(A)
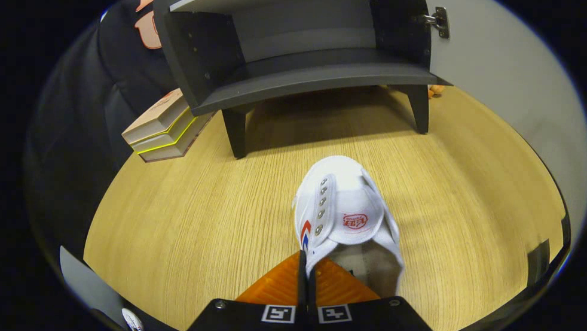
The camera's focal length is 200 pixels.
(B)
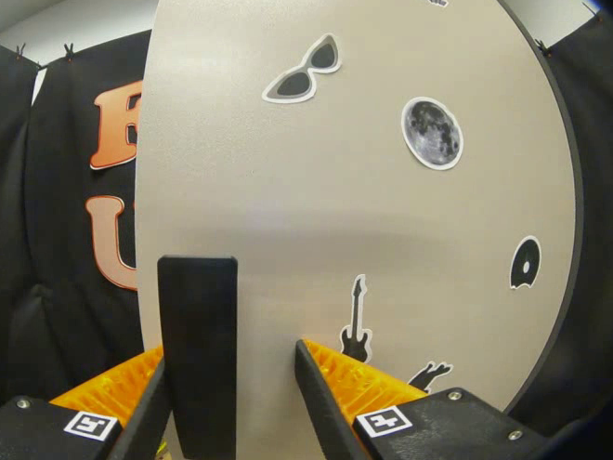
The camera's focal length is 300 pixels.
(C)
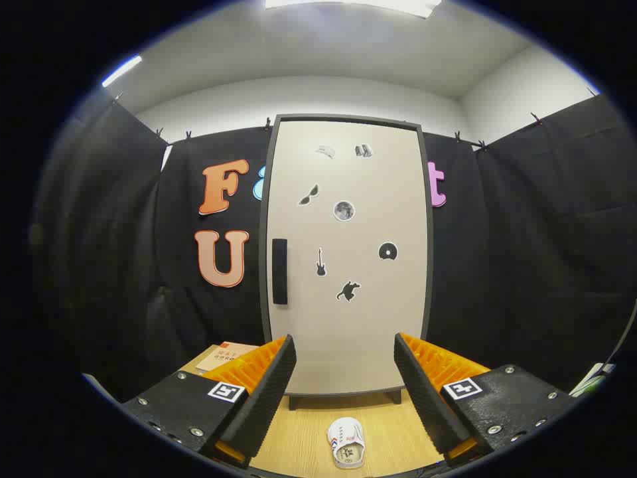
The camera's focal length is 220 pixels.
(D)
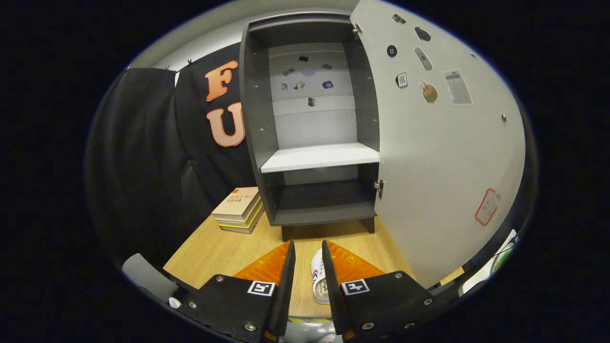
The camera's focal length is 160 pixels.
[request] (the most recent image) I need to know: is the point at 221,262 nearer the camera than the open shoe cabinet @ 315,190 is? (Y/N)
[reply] Y
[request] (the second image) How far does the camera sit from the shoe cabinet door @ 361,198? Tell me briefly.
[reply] 15.2 centimetres, roughly.
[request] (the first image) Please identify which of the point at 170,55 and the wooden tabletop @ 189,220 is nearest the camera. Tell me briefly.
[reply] The point at 170,55 is in front.
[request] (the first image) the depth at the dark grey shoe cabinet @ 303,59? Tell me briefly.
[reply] About 29.8 centimetres.
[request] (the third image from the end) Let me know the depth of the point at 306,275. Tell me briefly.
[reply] I'd estimate 14.7 centimetres.
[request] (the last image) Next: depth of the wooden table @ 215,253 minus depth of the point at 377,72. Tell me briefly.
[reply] Looks like 18.6 centimetres.
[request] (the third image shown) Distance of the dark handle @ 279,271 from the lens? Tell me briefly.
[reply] Somewhere near 41.9 centimetres.
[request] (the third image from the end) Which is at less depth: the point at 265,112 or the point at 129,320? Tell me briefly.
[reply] The point at 265,112 is the nearer one.
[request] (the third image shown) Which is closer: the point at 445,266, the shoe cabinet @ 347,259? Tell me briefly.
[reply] The shoe cabinet @ 347,259, I think.
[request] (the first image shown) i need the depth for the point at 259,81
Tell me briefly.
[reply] That's 23.4 centimetres.
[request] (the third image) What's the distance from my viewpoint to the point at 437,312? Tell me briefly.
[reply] I'd say 97.9 centimetres.
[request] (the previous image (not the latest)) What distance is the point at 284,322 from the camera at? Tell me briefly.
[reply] Roughly 42.3 centimetres.
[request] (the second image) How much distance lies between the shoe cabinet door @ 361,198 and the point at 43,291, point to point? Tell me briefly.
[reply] Looks like 92.9 centimetres.
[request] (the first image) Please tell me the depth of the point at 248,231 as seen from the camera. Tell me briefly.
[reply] Close to 20.5 centimetres.
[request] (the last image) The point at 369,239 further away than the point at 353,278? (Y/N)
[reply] Y
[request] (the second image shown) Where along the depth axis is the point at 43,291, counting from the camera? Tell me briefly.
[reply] Roughly 61.7 centimetres from the viewpoint.
